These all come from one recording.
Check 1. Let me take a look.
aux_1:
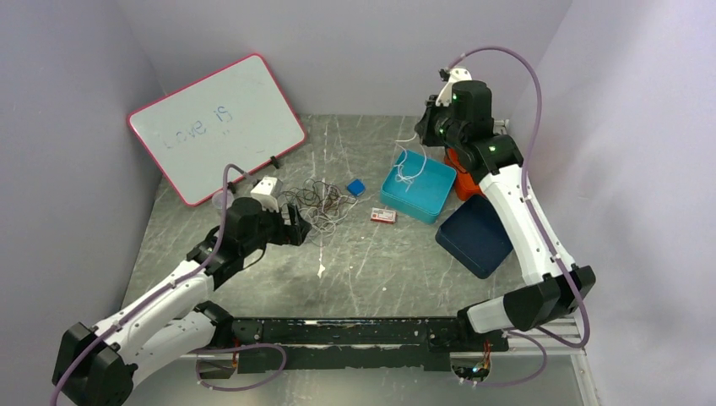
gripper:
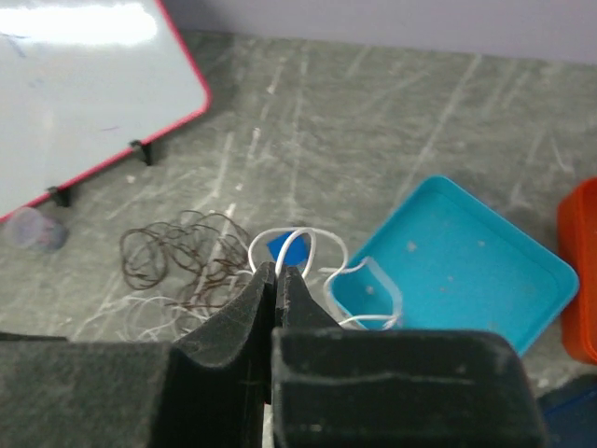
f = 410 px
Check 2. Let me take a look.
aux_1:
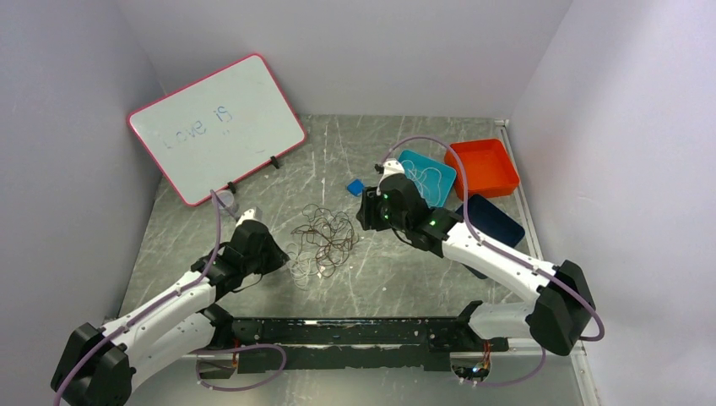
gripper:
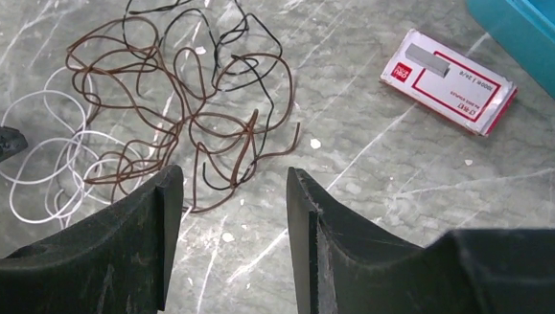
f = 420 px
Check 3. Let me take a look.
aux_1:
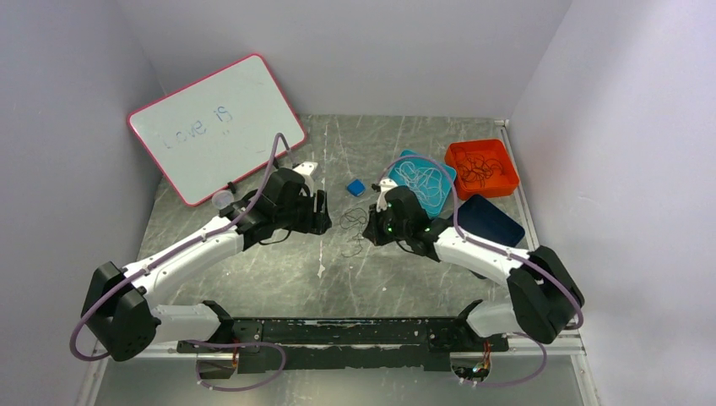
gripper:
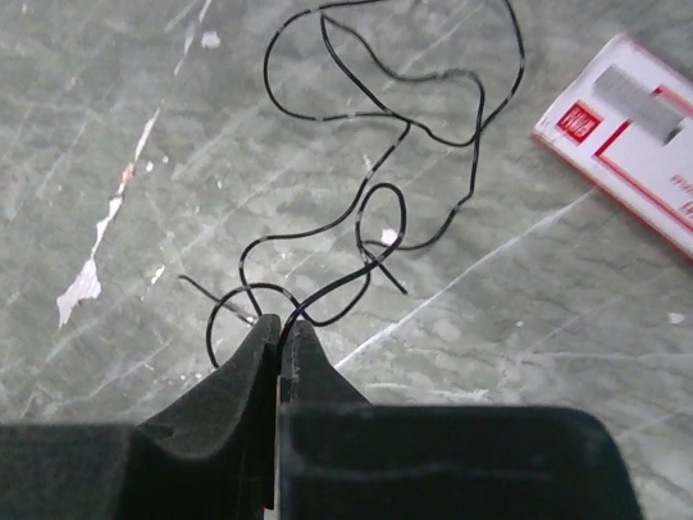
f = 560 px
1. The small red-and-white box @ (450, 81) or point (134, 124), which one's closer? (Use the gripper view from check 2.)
The small red-and-white box @ (450, 81).
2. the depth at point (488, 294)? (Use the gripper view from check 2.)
3.3 centimetres.
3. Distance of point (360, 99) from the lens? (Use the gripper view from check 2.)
28.5 centimetres.
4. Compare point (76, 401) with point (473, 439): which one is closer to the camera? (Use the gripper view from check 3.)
Point (473, 439).
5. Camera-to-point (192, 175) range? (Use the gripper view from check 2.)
31.6 centimetres.
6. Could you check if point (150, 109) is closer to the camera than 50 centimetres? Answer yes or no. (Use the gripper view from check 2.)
Yes.
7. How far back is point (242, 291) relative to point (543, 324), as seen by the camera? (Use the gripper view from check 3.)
3.2 centimetres.
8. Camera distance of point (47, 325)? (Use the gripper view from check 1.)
58.1 centimetres.
